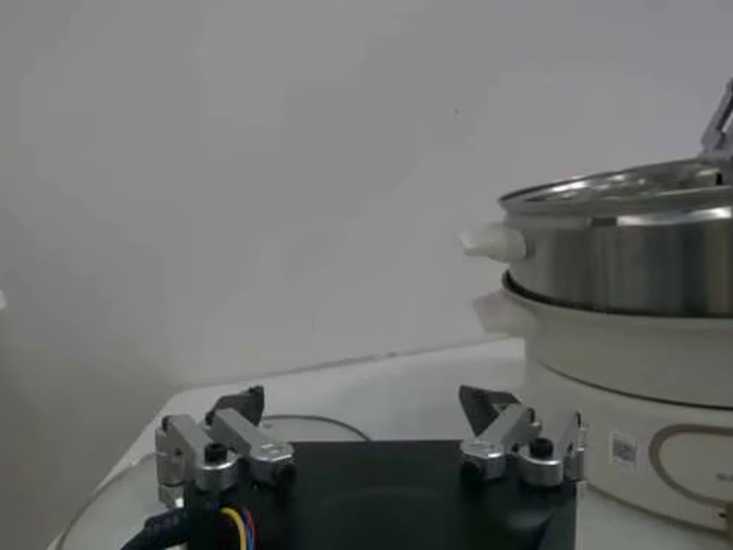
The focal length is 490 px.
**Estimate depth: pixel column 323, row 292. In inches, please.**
27.8

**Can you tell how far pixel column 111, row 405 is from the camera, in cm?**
73.1

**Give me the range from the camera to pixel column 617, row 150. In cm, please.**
68.0

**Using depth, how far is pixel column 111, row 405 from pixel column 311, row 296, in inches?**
14.1

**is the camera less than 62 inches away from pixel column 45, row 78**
Yep.

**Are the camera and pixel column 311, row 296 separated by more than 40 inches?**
Nope.

